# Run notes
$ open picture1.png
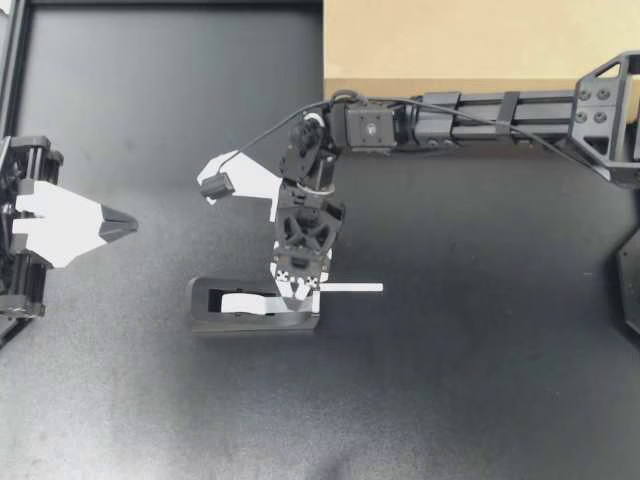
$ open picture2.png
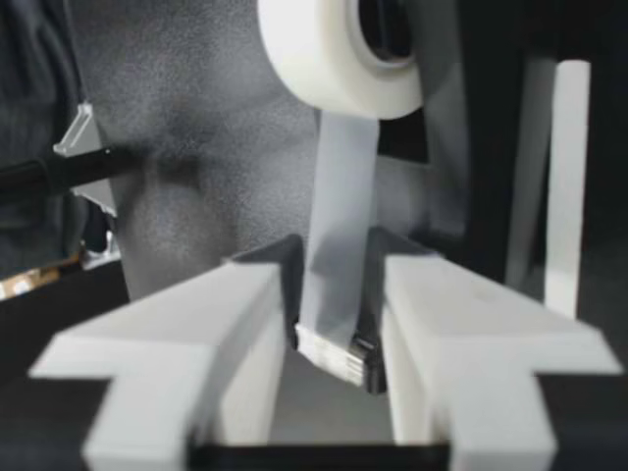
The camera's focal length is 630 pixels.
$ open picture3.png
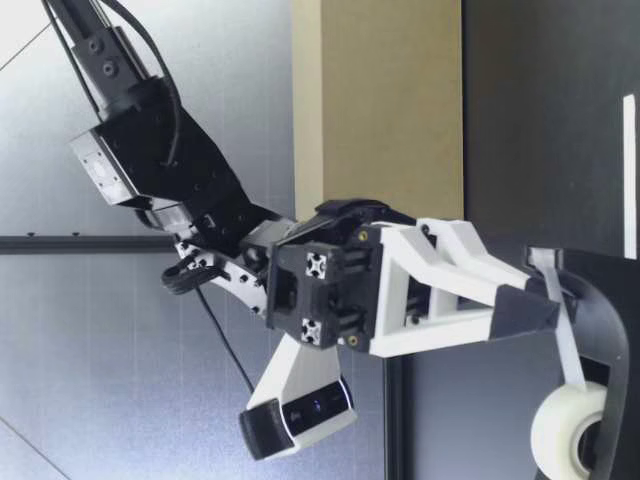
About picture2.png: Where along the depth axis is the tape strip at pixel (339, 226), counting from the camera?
15.3 centimetres

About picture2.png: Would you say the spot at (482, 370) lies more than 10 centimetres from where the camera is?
Nope

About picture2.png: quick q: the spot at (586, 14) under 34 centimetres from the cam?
Yep

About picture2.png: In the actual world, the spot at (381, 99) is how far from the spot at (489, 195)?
3.6 centimetres

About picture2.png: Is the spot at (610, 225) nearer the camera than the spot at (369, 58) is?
Nope

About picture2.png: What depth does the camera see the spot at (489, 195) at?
15.4 centimetres

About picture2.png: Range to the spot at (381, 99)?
15.0 centimetres

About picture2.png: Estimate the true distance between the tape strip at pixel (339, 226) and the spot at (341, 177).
1.2 centimetres

